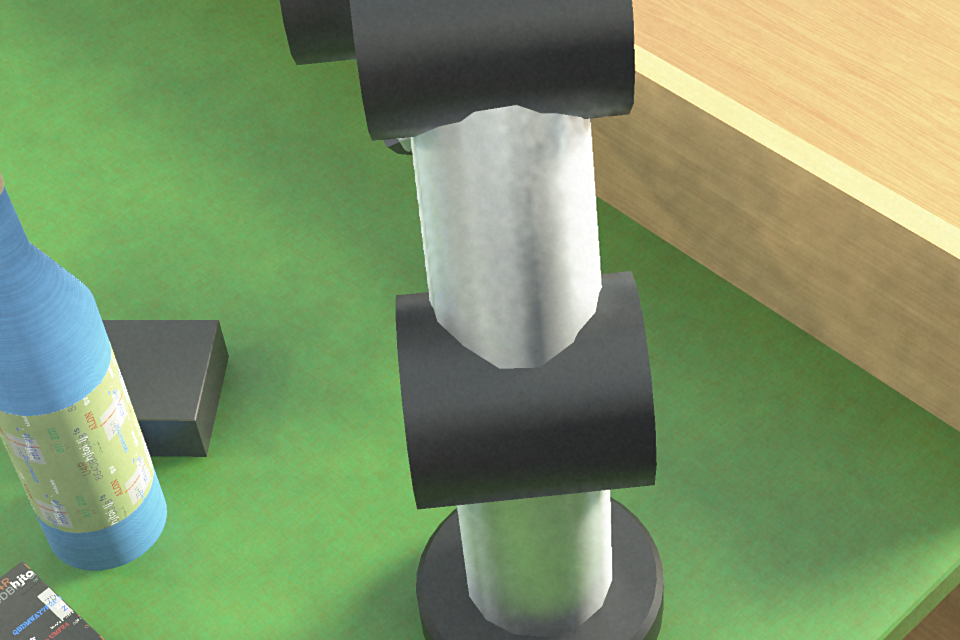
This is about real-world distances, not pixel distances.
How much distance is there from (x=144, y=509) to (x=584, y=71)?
1.469ft

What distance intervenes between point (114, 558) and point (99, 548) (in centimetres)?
1.5

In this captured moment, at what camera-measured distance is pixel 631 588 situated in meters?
0.939

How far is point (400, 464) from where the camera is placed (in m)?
1.056

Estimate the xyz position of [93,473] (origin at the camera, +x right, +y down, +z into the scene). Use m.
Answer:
(-0.224, 0.089, 0.953)

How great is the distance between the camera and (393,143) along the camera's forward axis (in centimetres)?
101.5

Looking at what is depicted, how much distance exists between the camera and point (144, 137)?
4.254 feet

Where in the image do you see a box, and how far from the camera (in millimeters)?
[171, 380], 1068 millimeters

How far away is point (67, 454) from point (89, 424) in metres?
0.023

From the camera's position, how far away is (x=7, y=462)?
108.1cm

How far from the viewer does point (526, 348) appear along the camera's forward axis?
30.47 inches

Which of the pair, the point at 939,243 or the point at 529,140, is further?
the point at 939,243

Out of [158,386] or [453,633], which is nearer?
[453,633]

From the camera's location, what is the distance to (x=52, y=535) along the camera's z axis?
1.001m

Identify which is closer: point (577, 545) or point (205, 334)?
point (577, 545)

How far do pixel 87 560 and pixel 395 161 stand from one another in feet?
1.328

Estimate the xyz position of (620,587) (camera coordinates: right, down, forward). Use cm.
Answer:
(8.0, 15.3, 94.0)

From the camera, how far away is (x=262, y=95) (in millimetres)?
1322
